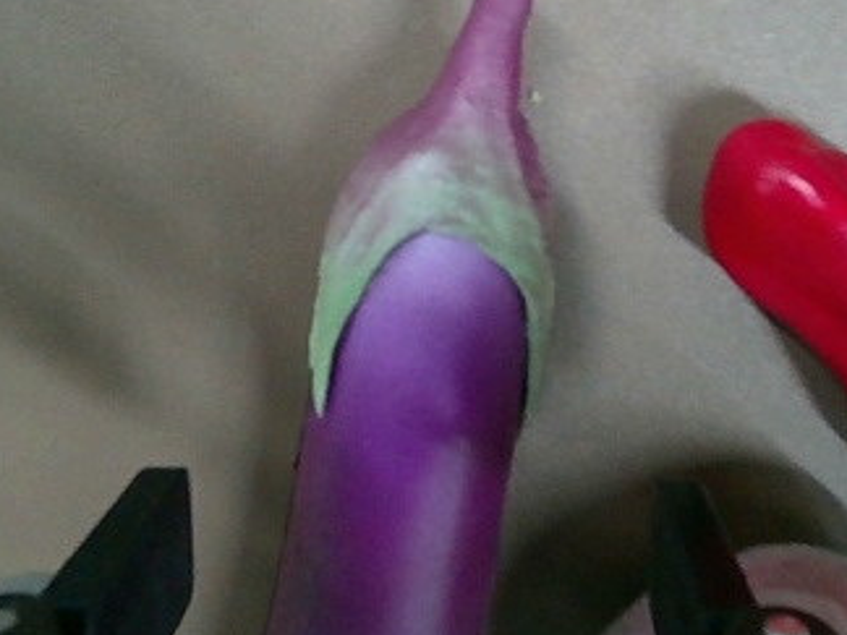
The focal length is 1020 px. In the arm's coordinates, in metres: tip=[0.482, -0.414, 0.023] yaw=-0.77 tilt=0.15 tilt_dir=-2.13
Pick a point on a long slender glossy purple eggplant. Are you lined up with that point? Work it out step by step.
Long slender glossy purple eggplant: at (396, 503)
Spot straight below the gripper: (420, 553)
Offset right in the picture ≈ -0.003 m
Offset up in the picture ≈ 0.013 m
Picture right, in the arm's axes = (cos(yaw), sin(yaw)) = (cos(-0.77), sin(-0.77)) = (0.718, -0.696)
Picture up, in the arm's axes = (-sin(yaw), cos(yaw)) = (0.696, 0.718)
Move = offset right × picture right + offset up × picture up = -0.003 × (0.718, -0.696) + 0.013 × (0.696, 0.718) = (0.007, 0.011) m
New position = tip + move = (0.482, -0.414) + (0.007, 0.011) = (0.489, -0.403) m
Length of the move = √(0.007² + 0.011²) = 0.013 m
Lined up (within 0.02 m)? 0.013 < 0.02, so yes
